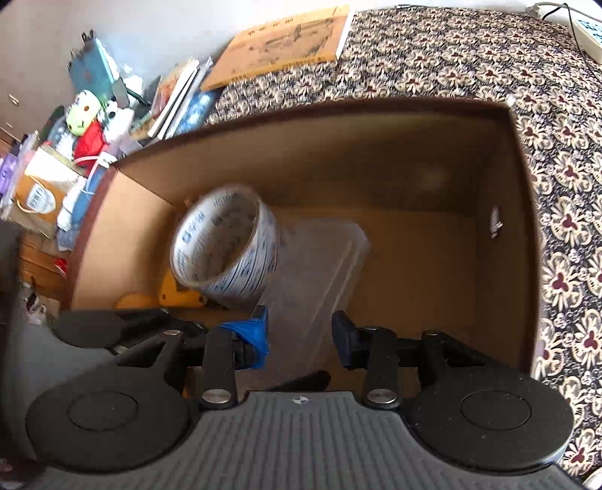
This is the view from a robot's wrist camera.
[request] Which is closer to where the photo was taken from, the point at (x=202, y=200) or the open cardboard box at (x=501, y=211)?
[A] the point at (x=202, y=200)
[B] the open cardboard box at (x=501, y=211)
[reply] [B]
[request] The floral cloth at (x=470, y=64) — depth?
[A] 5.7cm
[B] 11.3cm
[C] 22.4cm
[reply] [C]
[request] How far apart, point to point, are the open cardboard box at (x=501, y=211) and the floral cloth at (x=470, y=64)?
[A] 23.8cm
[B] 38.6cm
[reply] [A]
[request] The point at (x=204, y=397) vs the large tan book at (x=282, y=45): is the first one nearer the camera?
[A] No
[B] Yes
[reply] [B]
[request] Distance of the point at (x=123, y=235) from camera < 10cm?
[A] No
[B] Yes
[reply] [A]
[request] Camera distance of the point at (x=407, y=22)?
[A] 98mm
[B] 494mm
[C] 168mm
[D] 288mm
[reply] [D]
